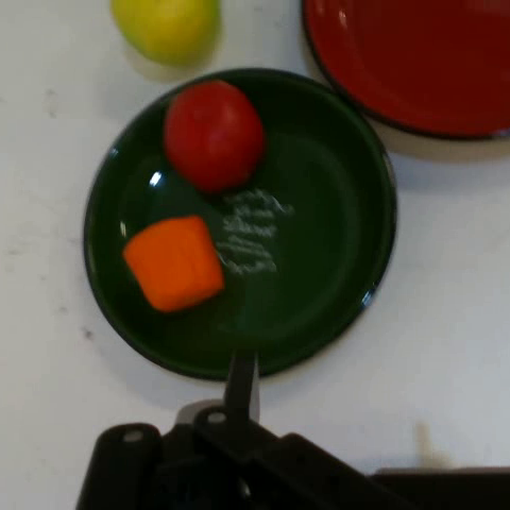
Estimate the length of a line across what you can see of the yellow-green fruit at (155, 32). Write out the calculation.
True size ≈ 6.8 cm
Edges: (122, 32), (216, 32)
Apparent size = 216 − 122 = 94 px
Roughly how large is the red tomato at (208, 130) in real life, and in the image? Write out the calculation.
True size ≈ 7.2 cm
Edges: (176, 98), (251, 173)
Apparent size = √((251 − 176)² + (173 − 98)²) = 106 px
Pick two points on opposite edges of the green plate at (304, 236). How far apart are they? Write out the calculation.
True size ≈ 22.2 cm
Edges: (85, 224), (395, 224)
Apparent size = 395 − 85 = 310 px
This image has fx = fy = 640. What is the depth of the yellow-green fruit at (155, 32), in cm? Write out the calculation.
Depth = focal length × true size / apparent size = 640 × 6.8 / 94 = 46.3 cm
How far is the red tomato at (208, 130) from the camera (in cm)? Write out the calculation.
Depth = focal length × true size / apparent size = 640 × 7.2 / 106 = 43.5 cm
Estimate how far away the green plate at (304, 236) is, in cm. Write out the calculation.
Depth = focal length × true size / apparent size = 640 × 22.2 / 310 = 45.8 cm
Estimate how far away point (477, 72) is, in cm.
45.3
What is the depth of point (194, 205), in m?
0.479
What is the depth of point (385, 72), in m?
0.468
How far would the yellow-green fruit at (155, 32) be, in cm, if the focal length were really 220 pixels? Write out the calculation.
Depth = focal length × true size / apparent size = 220 × 6.8 / 94 = 15.9 cm
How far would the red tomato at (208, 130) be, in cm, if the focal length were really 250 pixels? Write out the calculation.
Depth = focal length × true size / apparent size = 250 × 7.2 / 106 = 17.0 cm
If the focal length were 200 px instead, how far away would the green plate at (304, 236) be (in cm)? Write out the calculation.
Depth = focal length × true size / apparent size = 200 × 22.2 / 310 = 14.3 cm
